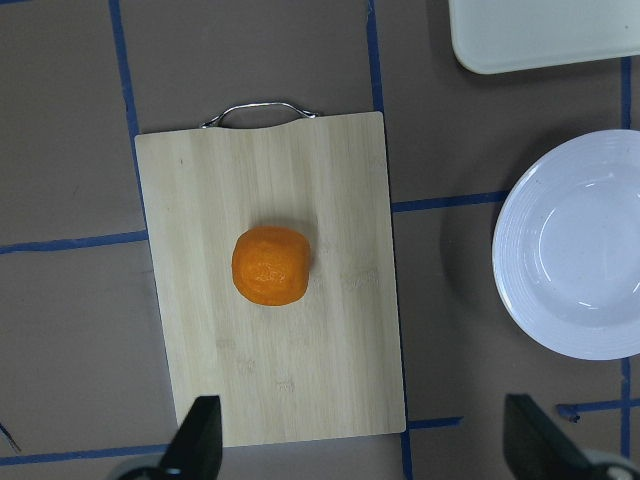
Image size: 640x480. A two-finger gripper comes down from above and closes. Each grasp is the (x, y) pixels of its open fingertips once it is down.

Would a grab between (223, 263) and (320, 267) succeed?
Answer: Yes

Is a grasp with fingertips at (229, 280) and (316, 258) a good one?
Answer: Yes

